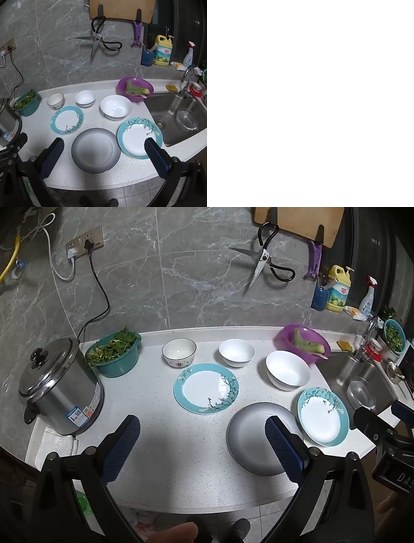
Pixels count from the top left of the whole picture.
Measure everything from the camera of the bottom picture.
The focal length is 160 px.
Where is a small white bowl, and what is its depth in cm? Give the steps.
Pixel: (236, 352)
Endpoints: (225, 340), (246, 362)
Size in the image = sqrt((246 - 225)^2 + (362 - 340)^2) = 30 px
Actual size ≈ 13.5 cm
Distance from the camera = focal length * actual size / size in the image = 160 * 13.5 / 30 = 72.0 cm
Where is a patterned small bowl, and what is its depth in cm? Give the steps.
Pixel: (179, 352)
Endpoints: (162, 356), (196, 350)
Size in the image = sqrt((196 - 162)^2 + (356 - 350)^2) = 35 px
Actual size ≈ 14.7 cm
Distance from the camera = focal length * actual size / size in the image = 160 * 14.7 / 35 = 67.2 cm
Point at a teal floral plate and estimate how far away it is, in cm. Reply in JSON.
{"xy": [205, 388], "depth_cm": 57.6}
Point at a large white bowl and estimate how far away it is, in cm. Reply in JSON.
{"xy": [288, 370], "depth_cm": 60.6}
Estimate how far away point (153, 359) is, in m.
0.68
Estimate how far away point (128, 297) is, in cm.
53.3
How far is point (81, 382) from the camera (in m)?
0.38
